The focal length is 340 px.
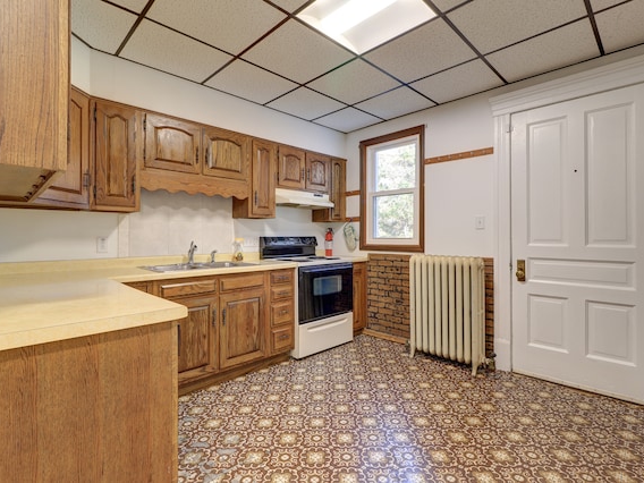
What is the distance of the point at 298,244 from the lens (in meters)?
3.80

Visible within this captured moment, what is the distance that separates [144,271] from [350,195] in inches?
95.4

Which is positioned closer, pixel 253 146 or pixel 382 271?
pixel 253 146

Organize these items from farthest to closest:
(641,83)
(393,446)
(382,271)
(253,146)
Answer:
(382,271) → (253,146) → (641,83) → (393,446)

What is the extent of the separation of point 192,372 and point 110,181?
144 centimetres

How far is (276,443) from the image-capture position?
1819 mm

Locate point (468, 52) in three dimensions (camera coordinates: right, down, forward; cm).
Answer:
(102, -131, 231)

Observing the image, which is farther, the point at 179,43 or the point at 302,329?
the point at 302,329

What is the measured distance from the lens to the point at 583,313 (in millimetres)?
2434

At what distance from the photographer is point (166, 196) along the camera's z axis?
112 inches

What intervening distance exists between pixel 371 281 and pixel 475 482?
2361 mm

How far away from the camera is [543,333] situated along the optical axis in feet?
8.57

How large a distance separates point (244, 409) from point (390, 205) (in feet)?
8.11

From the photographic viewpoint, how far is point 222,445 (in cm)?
181

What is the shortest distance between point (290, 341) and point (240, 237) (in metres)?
1.12

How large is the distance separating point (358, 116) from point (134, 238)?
244cm

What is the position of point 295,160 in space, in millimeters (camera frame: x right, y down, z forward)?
(-277, -844, 3493)

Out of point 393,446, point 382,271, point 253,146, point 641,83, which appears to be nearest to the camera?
point 393,446

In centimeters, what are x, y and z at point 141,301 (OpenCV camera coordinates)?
(-62, 20, 116)

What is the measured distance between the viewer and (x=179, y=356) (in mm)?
2319

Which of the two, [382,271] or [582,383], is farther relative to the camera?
[382,271]

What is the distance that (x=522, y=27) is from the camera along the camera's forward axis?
203cm

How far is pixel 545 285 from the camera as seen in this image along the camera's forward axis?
2.60 metres
